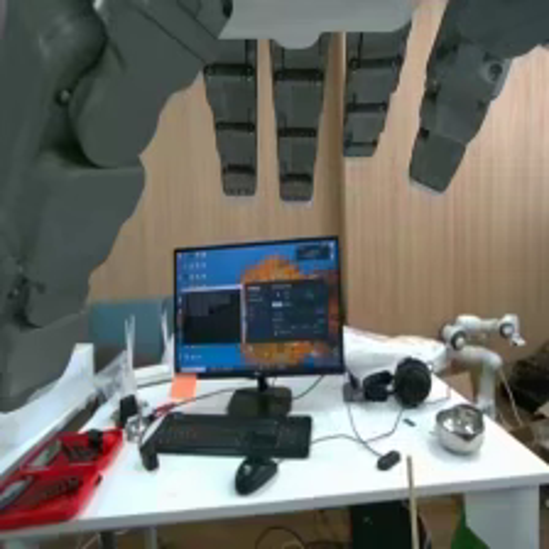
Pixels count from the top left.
Measured from the camera, the keyboard at column 229, row 435 is 36 inches away.
Seen from the camera, the monitor at column 258, row 307 lies at a depth of 43 inches.
The distance between the lens and pixel column 400, row 403 is 41 inches.
Between pixel column 253, row 400 and pixel column 332, row 221, the one more in the foreground is pixel column 253, row 400.
